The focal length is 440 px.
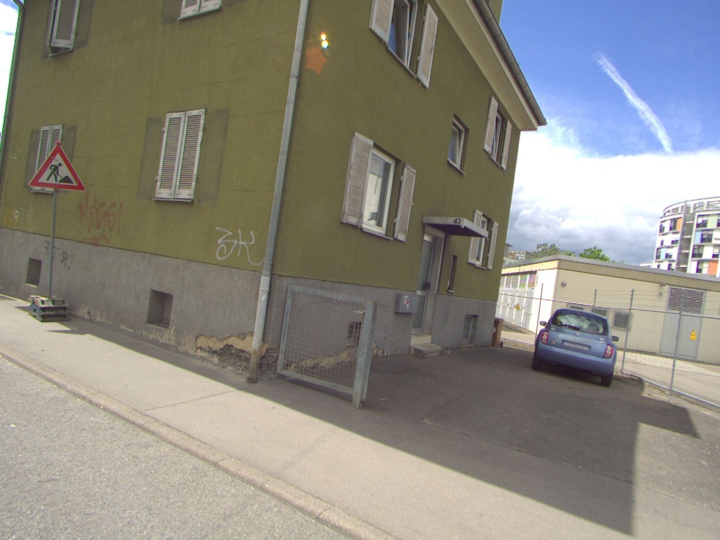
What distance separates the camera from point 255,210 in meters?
5.90

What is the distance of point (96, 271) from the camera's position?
799cm

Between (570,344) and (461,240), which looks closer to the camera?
(570,344)

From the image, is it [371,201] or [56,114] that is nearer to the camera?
[371,201]

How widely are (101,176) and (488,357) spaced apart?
909 centimetres

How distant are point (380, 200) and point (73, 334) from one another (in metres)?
5.42

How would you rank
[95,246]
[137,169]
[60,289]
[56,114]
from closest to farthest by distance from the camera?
[137,169], [95,246], [60,289], [56,114]

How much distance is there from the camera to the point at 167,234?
6.95 m

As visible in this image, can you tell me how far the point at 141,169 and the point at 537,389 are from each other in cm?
769

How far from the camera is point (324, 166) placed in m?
6.04

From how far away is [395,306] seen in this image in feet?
26.6

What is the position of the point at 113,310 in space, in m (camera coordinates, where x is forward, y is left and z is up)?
(7.57, 4.14, -0.66)

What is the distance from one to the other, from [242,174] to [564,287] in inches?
798

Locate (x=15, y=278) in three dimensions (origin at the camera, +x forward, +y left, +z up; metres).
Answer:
(9.79, 7.41, -0.18)

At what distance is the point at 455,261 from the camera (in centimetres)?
1046

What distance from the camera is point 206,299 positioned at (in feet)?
20.7

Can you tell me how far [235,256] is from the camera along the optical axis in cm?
605

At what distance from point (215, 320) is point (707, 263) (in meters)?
96.8

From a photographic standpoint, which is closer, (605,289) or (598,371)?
(598,371)

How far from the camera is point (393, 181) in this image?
7820 millimetres

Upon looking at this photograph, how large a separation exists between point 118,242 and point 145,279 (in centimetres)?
104

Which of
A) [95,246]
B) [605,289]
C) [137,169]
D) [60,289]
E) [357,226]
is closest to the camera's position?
[357,226]

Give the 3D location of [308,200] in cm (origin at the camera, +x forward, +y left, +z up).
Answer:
(583, 66, 86)
